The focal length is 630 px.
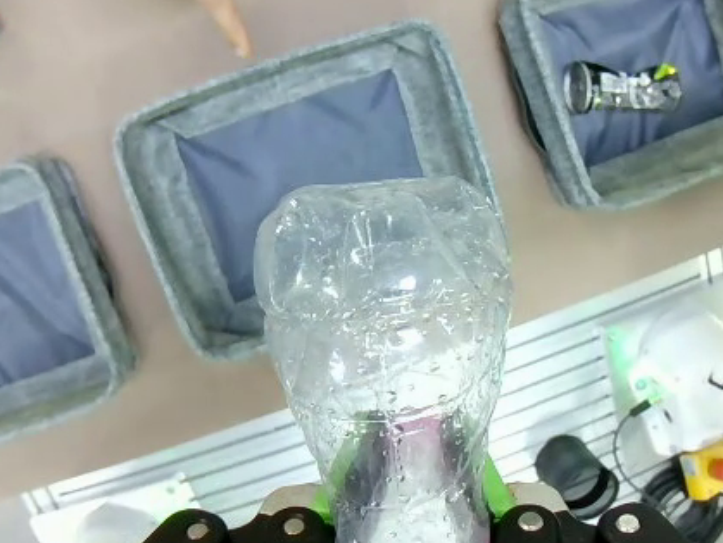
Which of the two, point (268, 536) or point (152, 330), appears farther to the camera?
point (152, 330)

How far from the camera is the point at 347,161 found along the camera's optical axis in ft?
1.863

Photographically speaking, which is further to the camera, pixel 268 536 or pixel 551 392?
pixel 551 392

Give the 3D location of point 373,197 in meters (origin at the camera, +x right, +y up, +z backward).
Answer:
(0.002, 0.013, -0.107)

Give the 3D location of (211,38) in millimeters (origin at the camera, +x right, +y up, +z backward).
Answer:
(-138, 214, -537)

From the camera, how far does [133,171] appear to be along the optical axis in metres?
0.491

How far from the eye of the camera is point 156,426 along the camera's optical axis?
600 mm

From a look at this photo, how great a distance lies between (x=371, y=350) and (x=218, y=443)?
72.1cm

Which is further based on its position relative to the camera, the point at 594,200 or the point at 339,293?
the point at 594,200

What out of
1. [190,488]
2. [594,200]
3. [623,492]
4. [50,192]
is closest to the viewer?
[50,192]

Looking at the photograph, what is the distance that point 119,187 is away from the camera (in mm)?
552

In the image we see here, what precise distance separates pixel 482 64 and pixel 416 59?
0.233 feet

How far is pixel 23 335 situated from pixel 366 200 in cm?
57.1

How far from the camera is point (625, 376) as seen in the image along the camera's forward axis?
79.3 cm

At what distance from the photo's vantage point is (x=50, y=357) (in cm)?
56.7

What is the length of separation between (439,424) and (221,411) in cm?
54.4

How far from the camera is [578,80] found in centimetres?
54.4

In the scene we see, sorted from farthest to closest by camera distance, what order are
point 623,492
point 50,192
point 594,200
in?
point 623,492 > point 594,200 > point 50,192

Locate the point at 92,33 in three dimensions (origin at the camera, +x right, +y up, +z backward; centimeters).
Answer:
(-25.3, 22.4, -52.2)

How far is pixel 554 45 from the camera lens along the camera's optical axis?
1.846 feet

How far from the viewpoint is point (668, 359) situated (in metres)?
0.739

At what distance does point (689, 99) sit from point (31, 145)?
2.197 feet

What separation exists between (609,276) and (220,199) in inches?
15.84
